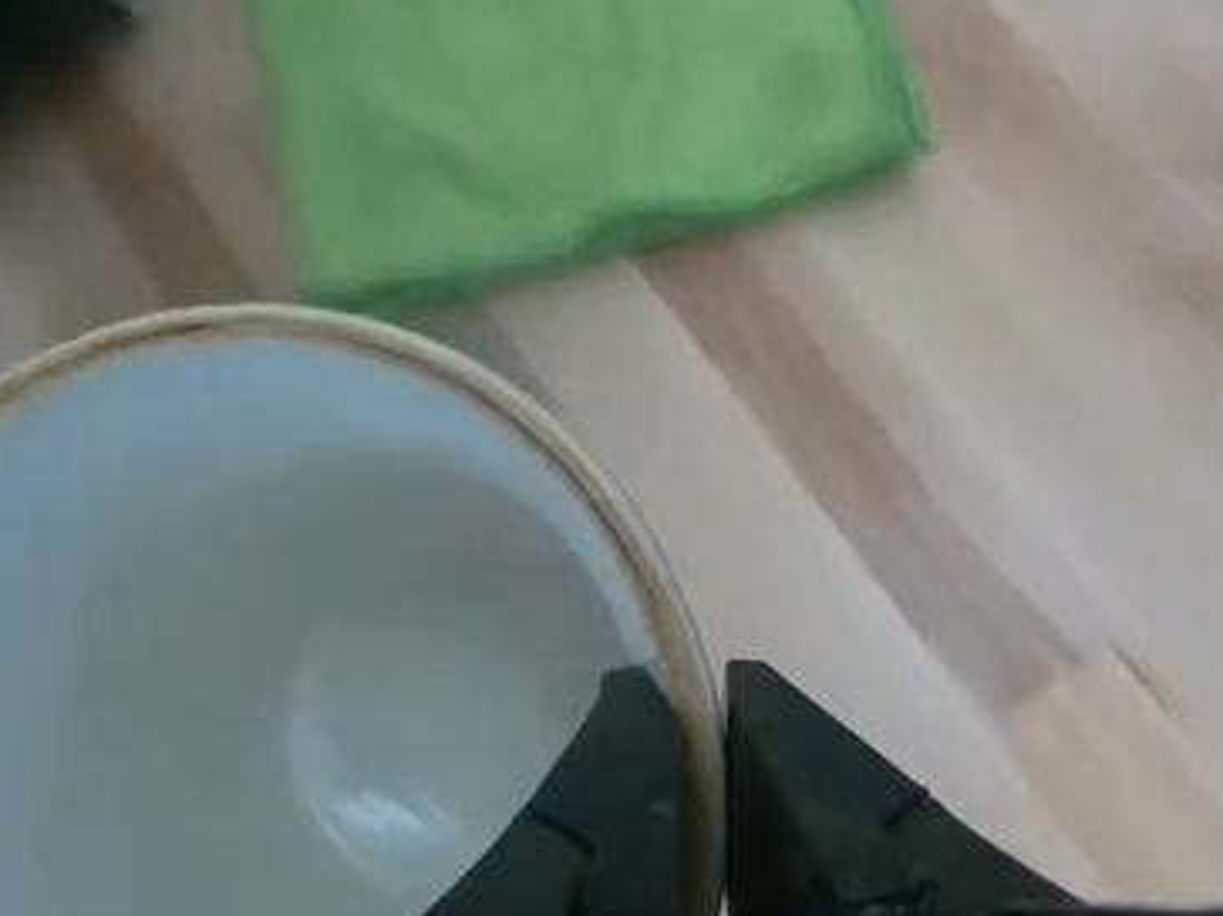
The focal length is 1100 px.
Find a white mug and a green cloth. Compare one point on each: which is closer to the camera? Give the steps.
White mug: at (220, 604), depth ≈ 12.8 cm
Green cloth: at (574, 82), depth ≈ 33.3 cm
Depths: 12.8 < 33.3
Answer: white mug
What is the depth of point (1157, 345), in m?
0.30
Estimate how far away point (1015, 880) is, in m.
0.06
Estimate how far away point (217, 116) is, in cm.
37.2
